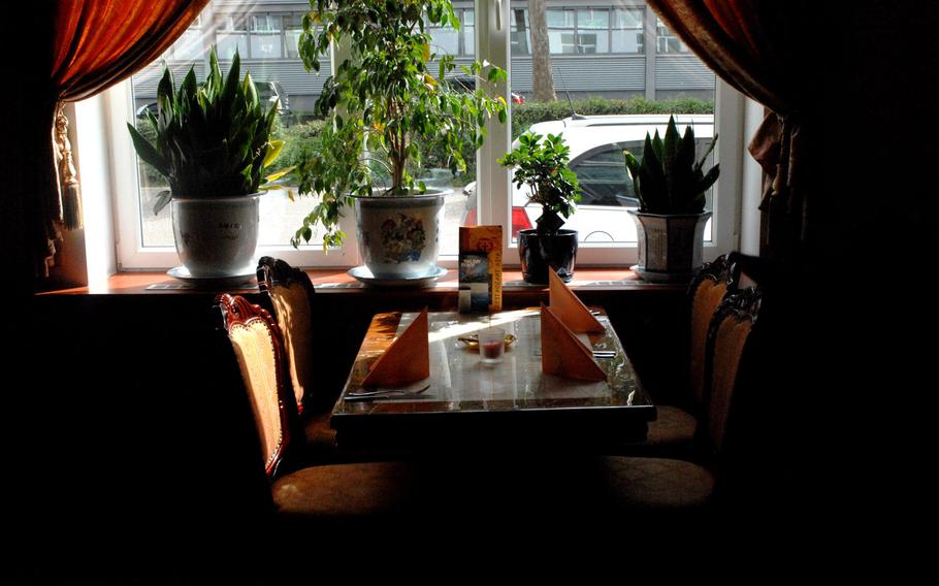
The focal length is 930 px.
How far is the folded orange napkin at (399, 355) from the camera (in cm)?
188.1
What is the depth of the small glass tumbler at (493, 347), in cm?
206.4
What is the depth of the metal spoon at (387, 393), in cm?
180.6
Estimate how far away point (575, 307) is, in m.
2.33
